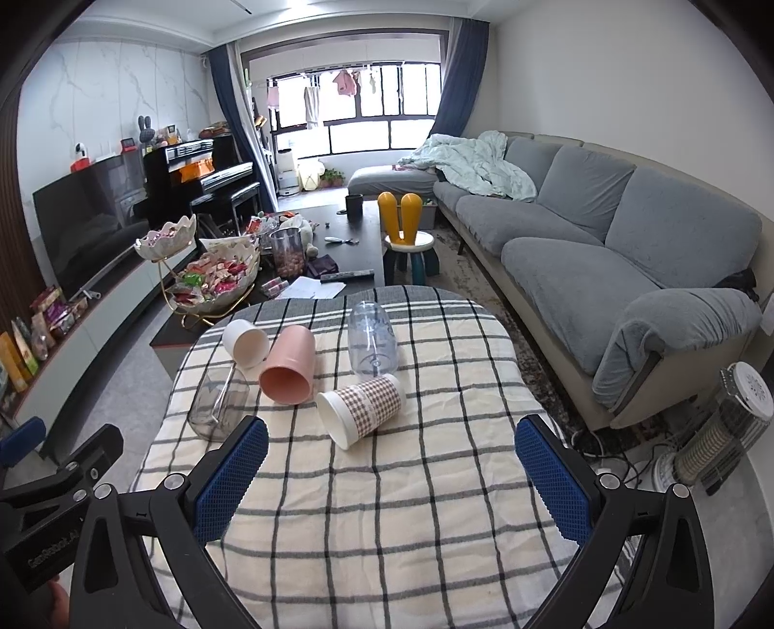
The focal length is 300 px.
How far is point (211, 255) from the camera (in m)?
0.814
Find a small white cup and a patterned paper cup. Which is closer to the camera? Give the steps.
Small white cup: at (245, 342), depth ≈ 43.6 cm
Patterned paper cup: at (361, 411), depth ≈ 32.4 cm
Compare the depths: 32.4 < 43.6
Closer: patterned paper cup
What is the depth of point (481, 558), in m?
0.229
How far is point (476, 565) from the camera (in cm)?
22.3
